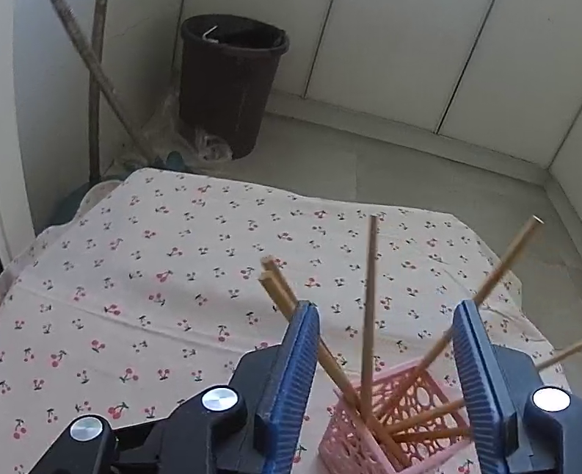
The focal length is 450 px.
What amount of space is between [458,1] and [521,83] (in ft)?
1.020

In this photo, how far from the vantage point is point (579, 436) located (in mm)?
62

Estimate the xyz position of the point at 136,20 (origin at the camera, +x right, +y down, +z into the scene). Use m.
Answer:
(-0.355, -0.446, 0.859)

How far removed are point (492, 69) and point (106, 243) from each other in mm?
1085

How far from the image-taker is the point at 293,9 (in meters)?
1.073

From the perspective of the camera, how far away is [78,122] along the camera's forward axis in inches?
29.77

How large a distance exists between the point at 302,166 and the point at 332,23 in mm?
385

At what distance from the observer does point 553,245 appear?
3.637ft

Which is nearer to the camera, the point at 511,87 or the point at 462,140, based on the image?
the point at 511,87

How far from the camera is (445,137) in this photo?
1266mm

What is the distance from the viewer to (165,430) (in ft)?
0.252

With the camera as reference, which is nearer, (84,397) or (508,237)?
(84,397)

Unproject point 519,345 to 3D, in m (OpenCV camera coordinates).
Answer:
(0.262, 0.133, 0.473)

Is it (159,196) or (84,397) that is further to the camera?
(159,196)

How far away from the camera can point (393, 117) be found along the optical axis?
1249mm

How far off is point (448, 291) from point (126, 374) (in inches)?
14.45

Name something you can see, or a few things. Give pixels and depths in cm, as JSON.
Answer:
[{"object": "table", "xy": [110, 311], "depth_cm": 41.2}, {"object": "pink basket", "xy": [381, 447], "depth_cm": 28.2}]

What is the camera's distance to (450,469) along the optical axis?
1.138 feet
